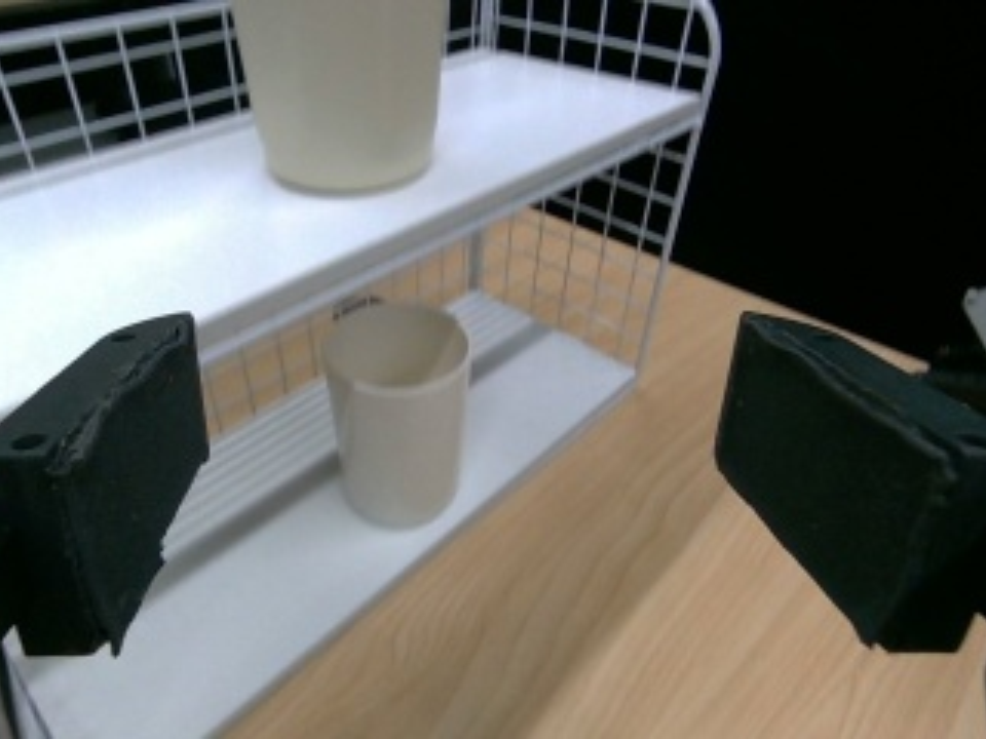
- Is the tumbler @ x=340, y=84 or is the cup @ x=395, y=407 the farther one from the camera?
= cup
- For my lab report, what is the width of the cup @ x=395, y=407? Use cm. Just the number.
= 6.2
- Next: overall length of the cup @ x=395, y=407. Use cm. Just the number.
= 11.8
